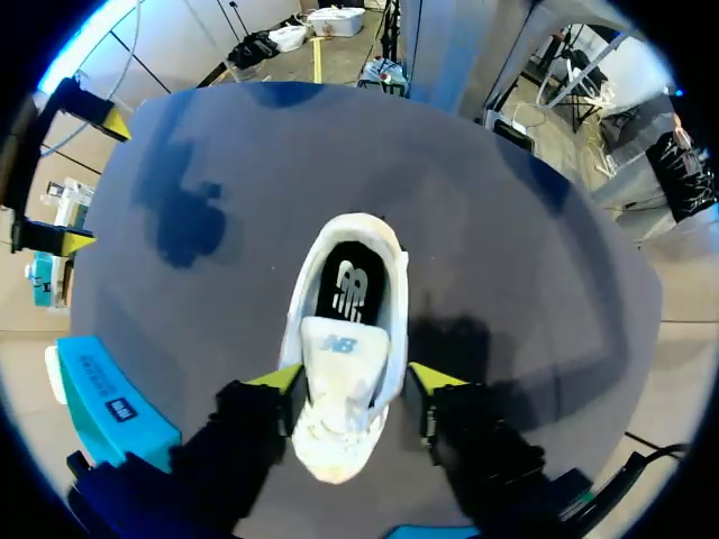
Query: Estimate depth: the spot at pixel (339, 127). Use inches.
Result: I'd estimate 11.2 in.
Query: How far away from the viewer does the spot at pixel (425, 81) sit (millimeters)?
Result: The depth is 482 mm.
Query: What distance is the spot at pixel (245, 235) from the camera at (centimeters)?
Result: Roughly 27.7 cm from the viewpoint.
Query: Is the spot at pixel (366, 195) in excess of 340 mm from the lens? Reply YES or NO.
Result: NO
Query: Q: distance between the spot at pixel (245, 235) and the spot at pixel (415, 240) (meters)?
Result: About 0.209 m apart.
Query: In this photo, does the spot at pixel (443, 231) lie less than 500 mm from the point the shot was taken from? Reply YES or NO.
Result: YES
